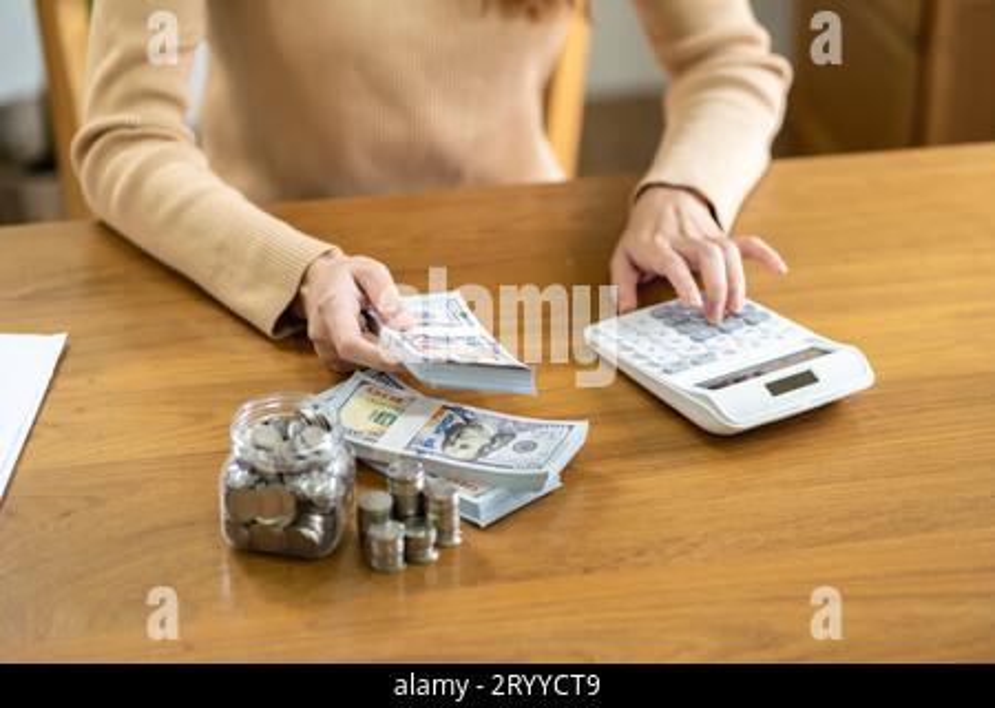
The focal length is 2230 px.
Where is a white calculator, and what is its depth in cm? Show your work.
Location: (730, 363)
Endpoints: (587, 341), (872, 383)
Size in pixels = √((872 - 587)² + (383 - 341)²) = 288 px
Real size ≈ 16.6 cm
Distance = focal length × real size / size in pixels = 2230 × 16.6 / 288 = 128.5 cm
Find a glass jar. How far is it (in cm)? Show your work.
Location: (286, 479)
Endpoints: (284, 394), (288, 554)
Size in pixels = √((288 - 284)² + (554 - 394)²) = 160 px
Real size ≈ 8.1 cm
Distance = focal length × real size / size in pixels = 2230 × 8.1 / 160 = 112.9 cm
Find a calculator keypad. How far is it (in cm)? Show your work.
Location: (690, 337)
Endpoints: (595, 335), (797, 328)
Size in pixels = √((797 - 595)² + (335 - 328)²) = 202 px
Real size ≈ 12.0 cm
Distance = focal length × real size / size in pixels = 2230 × 12.0 / 202 = 132.5 cm
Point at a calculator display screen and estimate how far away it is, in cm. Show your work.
Location: (766, 370)
Endpoints: (699, 386), (830, 352)
Size in pixels = √((830 - 699)² + (386 - 352)²) = 135 px
Real size ≈ 7.7 cm
Distance = focal length × real size / size in pixels = 2230 × 7.7 / 135 = 127.2 cm
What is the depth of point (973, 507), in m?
1.17
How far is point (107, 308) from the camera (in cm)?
140.0
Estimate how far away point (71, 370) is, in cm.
132.1
